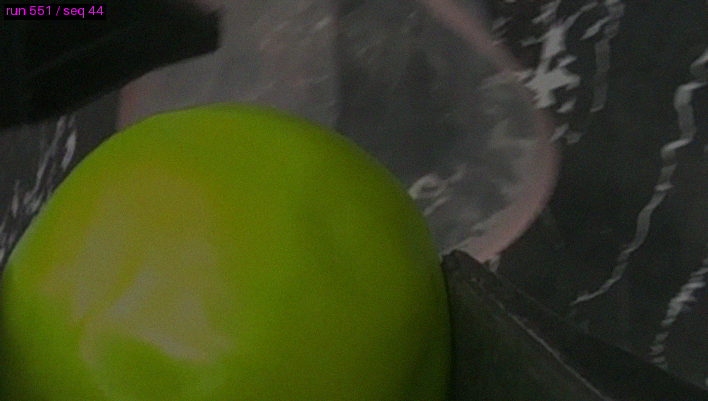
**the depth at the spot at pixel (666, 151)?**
By my estimate, the spot at pixel (666, 151) is 35.3 cm from the camera.

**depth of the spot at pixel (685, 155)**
The camera's distance to the spot at pixel (685, 155) comes out to 34.9 cm.

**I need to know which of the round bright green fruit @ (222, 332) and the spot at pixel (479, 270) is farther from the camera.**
Of the round bright green fruit @ (222, 332) and the spot at pixel (479, 270), the one farther from the camera is the spot at pixel (479, 270).

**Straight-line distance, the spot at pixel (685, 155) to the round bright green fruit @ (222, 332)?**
The real-world distance between the spot at pixel (685, 155) and the round bright green fruit @ (222, 332) is approximately 28.4 cm.

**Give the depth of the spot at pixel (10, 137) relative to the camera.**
Seen from the camera, the spot at pixel (10, 137) lies at a depth of 64.1 cm.

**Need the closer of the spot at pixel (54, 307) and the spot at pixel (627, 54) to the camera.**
Of the spot at pixel (54, 307) and the spot at pixel (627, 54), the one in front from the camera's view is the spot at pixel (54, 307).

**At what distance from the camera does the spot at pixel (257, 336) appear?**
The spot at pixel (257, 336) is at a depth of 10.9 cm.

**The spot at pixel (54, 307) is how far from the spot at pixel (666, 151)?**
As the crow flies, the spot at pixel (666, 151) to the spot at pixel (54, 307) is 29.3 cm.

